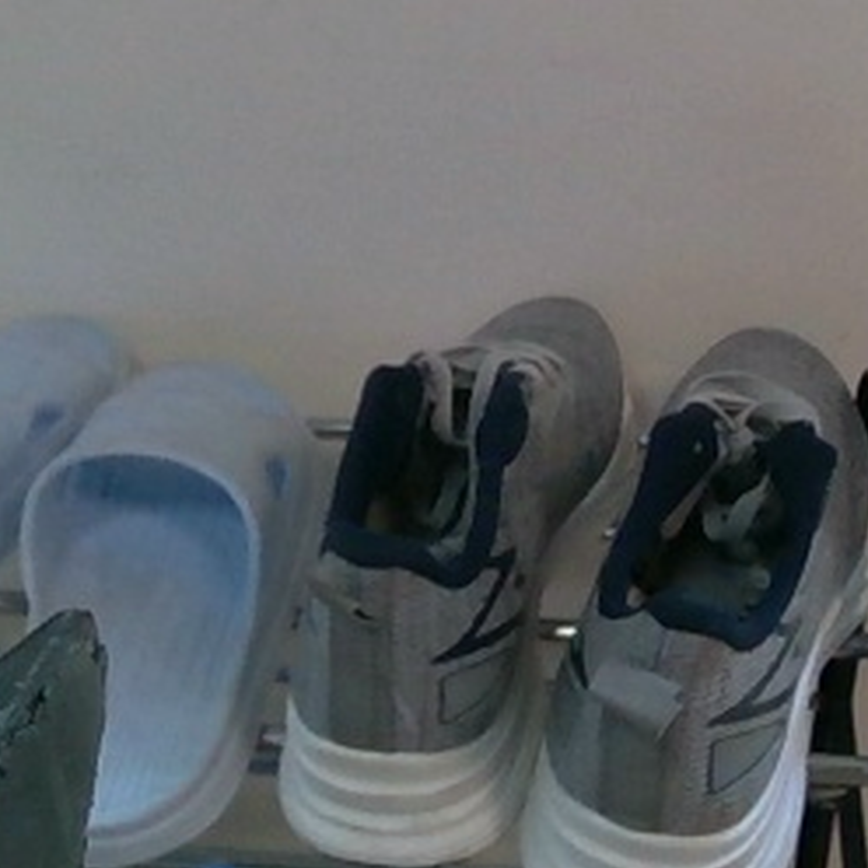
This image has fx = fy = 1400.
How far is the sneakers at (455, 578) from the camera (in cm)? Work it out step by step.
Actual size ≈ 7.4 cm
Edges: (319, 542), (538, 601)
Size in pixels = √((538 − 319)² + (601 − 542)²) = 227 px
Distance from the camera = focal length × actual size / size in pixels = 1400 × 7.4 / 227 = 45.6 cm
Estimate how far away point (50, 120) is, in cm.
60.0
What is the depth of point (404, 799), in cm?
44.3
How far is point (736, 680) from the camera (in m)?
0.412
